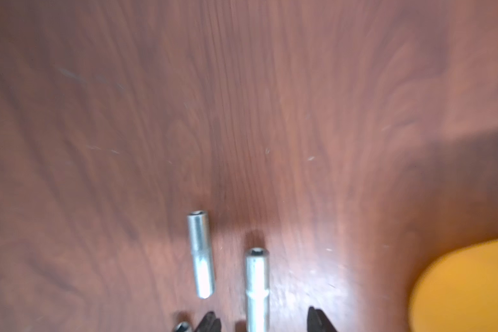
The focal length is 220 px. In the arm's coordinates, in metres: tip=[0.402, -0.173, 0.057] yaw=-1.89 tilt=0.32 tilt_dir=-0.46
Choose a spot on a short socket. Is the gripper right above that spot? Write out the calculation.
Short socket: at (256, 260)
Going straight down, the gripper lands at: (265, 275)
Offset right in the image ≈ -0.004 m
Offset up in the image ≈ 0.008 m
Image right, in the arm's axes = (cos(yaw), sin(yaw)) = (cos(-1.89), sin(-1.89)) = (-0.314, -0.949)
Image up, in the arm's axes = (-sin(yaw), cos(yaw)) = (0.949, -0.314)
Move = offset right × image right + offset up × image up = -0.004 × (-0.314, -0.949) + 0.008 × (0.949, -0.314) = (0.009, 0.001) m
New position = tip + move = (0.402, -0.173) + (0.009, 0.001) = (0.411, -0.172) m
Length of the move = √(0.009² + 0.001²) = 0.009 m
Lined up (within 0.02 m)? 0.009 < 0.02, so yes
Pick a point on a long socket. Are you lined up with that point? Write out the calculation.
Long socket: at (199, 217)
Going straight down, the gripper lands at: (265, 275)
Offset right in the image ≈ -0.037 m
Offset up in the image ≈ 0.032 m
Image right, in the arm's axes = (cos(yaw), sin(yaw)) = (cos(-1.89), sin(-1.89)) = (-0.314, -0.949)
Image up, in the arm's axes = (-sin(yaw), cos(yaw)) = (0.949, -0.314)
Move = offset right × image right + offset up × image up = -0.037 × (-0.314, -0.949) + 0.032 × (0.949, -0.314) = (0.042, 0.025) m
New position = tip + move = (0.402, -0.173) + (0.042, 0.025) = (0.444, -0.148) m
Length of the move = √(0.042² + 0.025²) = 0.049 m
Lined up (within 0.02 m)? 0.049 ≥ 0.02, so no
